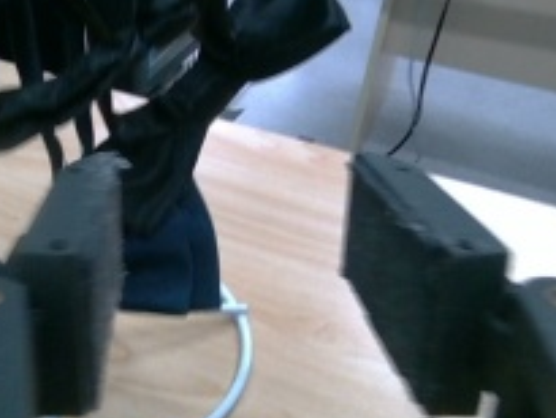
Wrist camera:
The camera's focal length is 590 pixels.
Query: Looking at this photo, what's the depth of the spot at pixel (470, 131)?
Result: Maybe 188.8 cm.
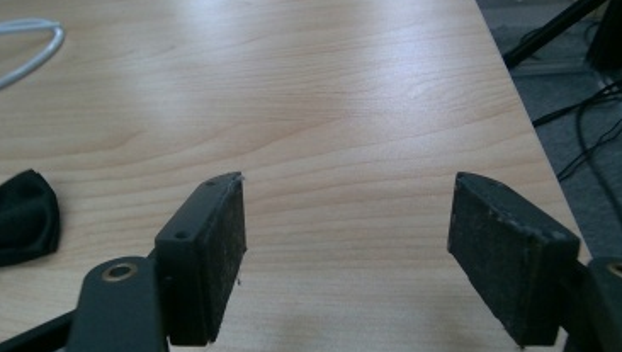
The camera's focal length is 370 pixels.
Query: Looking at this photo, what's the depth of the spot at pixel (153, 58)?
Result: Maybe 26.6 cm.
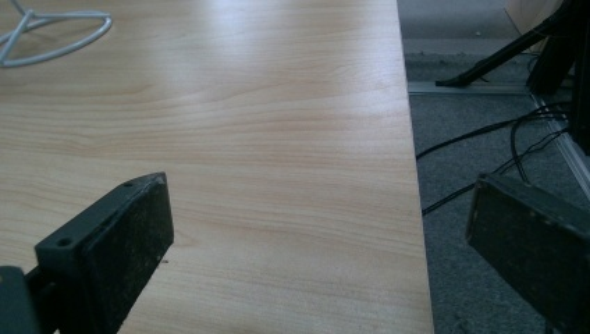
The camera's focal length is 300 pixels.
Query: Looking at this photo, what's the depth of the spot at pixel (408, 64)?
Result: Maybe 150.2 cm.
